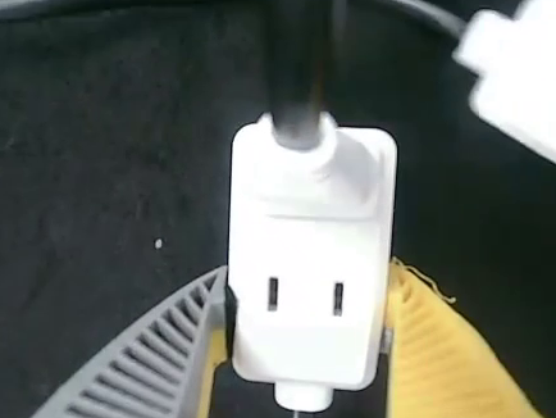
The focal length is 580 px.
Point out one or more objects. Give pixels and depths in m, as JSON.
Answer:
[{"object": "outlet socket", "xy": [314, 218], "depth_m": 0.112}]

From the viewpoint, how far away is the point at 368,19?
0.421 feet

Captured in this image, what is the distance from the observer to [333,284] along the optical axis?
11.4 centimetres

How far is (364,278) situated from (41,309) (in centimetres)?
8.8

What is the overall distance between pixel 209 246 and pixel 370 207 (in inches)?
1.94

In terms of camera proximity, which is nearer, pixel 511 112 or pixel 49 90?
pixel 511 112

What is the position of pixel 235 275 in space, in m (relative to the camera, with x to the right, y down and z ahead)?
(-0.009, 0.013, 0.116)

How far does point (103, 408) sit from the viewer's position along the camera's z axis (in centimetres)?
8.8

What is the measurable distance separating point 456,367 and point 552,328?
0.053m

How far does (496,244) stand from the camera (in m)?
0.136

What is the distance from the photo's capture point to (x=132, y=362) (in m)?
0.097

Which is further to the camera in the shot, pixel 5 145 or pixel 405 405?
pixel 5 145

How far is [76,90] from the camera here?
0.139 metres

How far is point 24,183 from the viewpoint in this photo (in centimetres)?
14.5

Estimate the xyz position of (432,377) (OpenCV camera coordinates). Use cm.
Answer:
(2.6, 2.8, 9.7)

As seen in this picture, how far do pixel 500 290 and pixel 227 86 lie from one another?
0.263 ft

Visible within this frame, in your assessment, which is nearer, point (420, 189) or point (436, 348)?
point (436, 348)

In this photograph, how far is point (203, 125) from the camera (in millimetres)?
137
